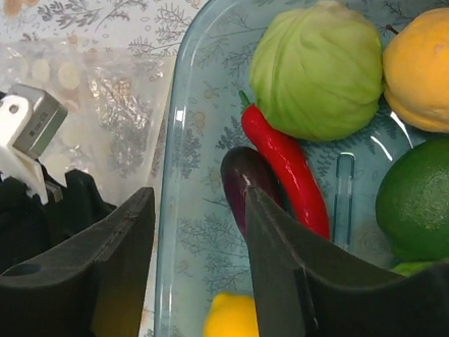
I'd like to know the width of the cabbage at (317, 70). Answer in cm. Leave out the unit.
8.9
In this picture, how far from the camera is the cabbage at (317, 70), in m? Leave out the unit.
0.255
